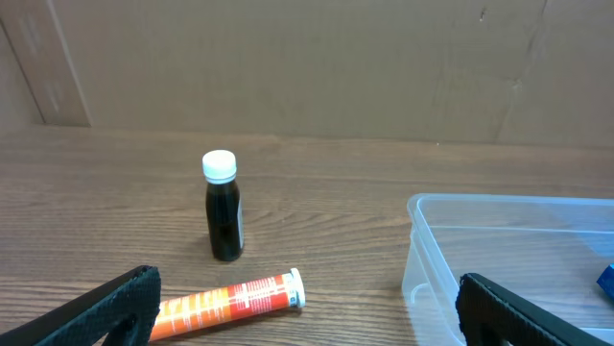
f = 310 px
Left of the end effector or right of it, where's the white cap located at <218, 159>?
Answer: Left.
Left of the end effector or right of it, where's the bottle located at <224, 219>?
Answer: Left.
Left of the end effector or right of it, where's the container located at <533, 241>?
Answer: Right.
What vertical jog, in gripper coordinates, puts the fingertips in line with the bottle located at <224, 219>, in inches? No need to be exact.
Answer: 4 in down.
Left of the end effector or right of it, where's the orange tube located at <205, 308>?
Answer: Left.
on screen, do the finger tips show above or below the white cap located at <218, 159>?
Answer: Below.
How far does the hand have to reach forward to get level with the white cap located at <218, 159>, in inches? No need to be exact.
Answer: About 8 in.
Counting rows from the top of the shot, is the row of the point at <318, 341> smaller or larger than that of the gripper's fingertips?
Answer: Larger.
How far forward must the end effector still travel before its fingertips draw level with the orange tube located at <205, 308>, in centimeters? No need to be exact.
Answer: About 10 cm.
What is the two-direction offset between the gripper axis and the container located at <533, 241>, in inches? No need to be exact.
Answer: 8 in right, 5 in down.
